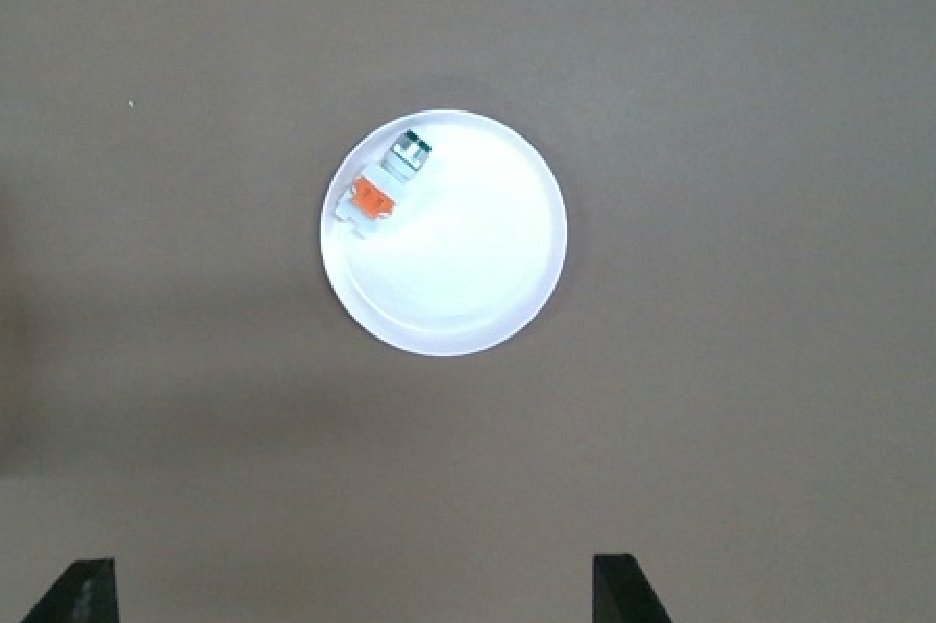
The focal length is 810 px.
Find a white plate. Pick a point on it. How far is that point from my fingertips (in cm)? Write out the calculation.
Where the fingertips would meet: at (356, 572), depth ≈ 16.4 cm
White plate: at (468, 265), depth ≈ 62.1 cm
Forward = object depth − fingertip depth = 62.1 − 16.4 = 45.7 cm
Right of the fingertips ≈ 5.6 cm
Down from the fingertips ≈ -7.0 cm
Distance = √(forward² + right² + down²) = √(45.7² + 5.6² + (-7.0)²) = 46.6 cm
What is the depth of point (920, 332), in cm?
62.2
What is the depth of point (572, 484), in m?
0.640
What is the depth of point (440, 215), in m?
0.618
